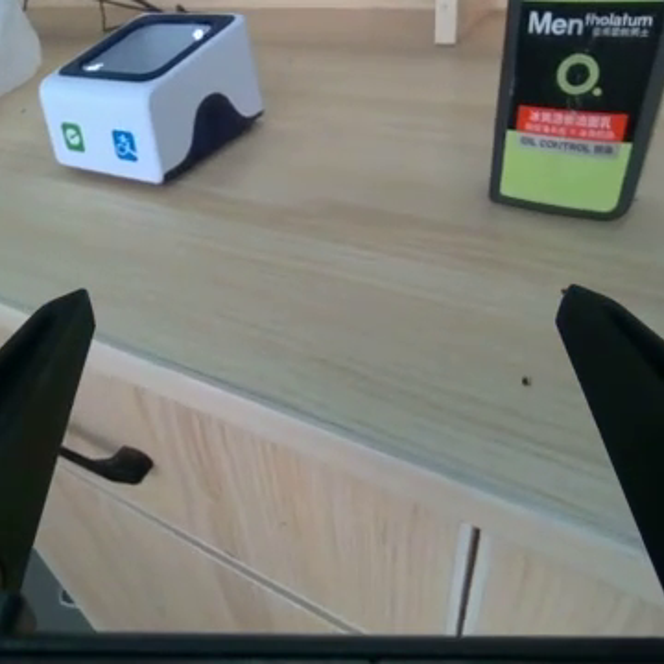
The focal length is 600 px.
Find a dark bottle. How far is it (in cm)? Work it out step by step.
Pixel: (585, 102)
Edges: (500, 95), (657, 112)
Size in pixels = √((657 − 500)² + (112 − 95)²) = 158 px
True size ≈ 6.0 cm
Distance = focal length × true size ÷ size in pixels = 600 × 6.0 ÷ 158 = 22.8 cm
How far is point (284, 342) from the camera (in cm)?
22.5
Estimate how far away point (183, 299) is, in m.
0.25
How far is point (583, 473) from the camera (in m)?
0.17
